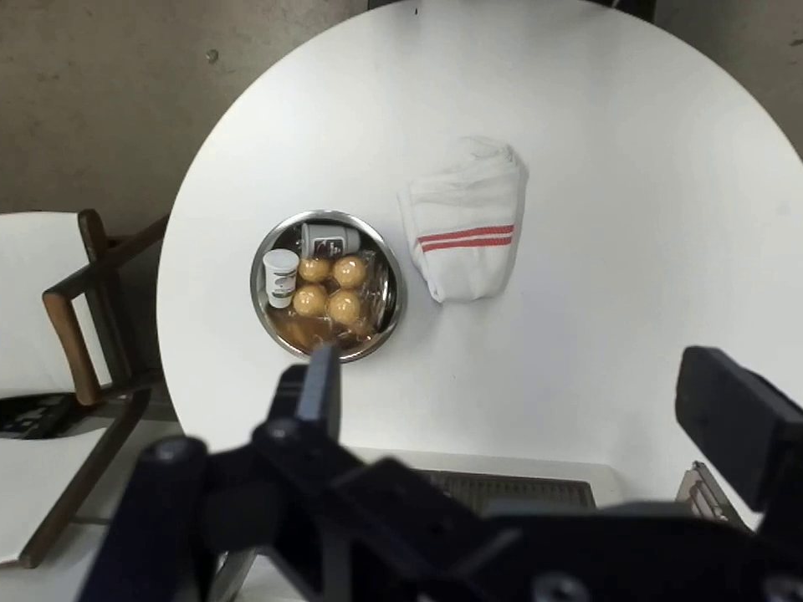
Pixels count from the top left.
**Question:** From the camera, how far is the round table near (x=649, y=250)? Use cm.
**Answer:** 82.9

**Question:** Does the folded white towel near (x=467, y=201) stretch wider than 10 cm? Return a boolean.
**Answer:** True

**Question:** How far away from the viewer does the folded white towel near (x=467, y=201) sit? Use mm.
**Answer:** 813

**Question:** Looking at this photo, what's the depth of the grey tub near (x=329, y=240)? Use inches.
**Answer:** 31.8

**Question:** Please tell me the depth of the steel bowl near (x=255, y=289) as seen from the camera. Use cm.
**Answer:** 84.3

